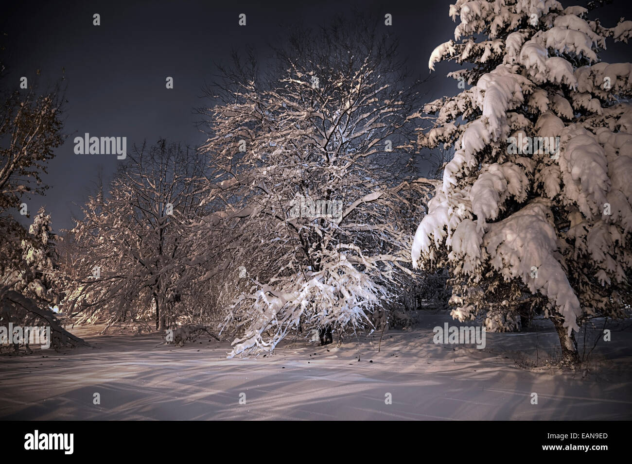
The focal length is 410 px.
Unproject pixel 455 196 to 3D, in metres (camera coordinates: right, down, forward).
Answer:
(2.82, -0.71, 8.20)

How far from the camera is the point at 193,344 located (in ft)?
44.9

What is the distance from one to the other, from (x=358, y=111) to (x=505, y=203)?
680cm

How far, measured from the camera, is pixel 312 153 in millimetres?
13414

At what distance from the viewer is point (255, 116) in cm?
1266

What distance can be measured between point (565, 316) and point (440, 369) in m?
2.57

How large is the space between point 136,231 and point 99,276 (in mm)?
2670

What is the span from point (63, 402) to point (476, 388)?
20.1ft

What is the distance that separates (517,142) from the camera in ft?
27.3

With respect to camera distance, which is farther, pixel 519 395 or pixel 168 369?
pixel 168 369

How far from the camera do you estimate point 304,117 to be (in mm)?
12242

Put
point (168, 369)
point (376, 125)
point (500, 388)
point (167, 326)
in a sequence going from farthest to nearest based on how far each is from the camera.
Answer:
1. point (167, 326)
2. point (376, 125)
3. point (168, 369)
4. point (500, 388)

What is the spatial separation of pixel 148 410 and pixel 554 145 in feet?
27.7

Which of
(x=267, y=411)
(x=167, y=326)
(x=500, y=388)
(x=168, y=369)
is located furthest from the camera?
(x=167, y=326)

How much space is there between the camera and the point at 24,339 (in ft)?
35.3

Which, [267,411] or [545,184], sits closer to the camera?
[267,411]

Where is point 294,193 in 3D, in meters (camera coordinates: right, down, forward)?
(-0.65, -1.20, 12.58)

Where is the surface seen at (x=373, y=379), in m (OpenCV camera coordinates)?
(1.03, 2.63, 7.26)

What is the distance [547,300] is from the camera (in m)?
8.05

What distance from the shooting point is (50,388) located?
613 centimetres

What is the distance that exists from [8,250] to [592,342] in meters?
17.0

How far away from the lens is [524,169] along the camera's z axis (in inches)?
327

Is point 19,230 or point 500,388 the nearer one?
point 500,388
